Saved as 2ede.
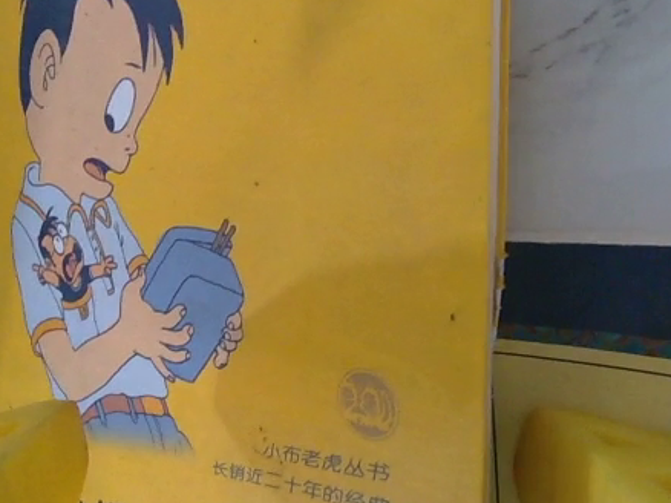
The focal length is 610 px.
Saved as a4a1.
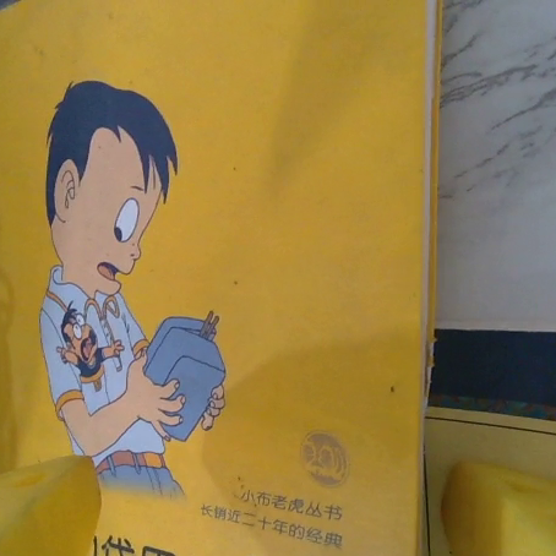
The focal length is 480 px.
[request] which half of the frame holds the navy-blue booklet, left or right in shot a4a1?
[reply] right
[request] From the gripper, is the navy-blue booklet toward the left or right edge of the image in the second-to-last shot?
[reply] right
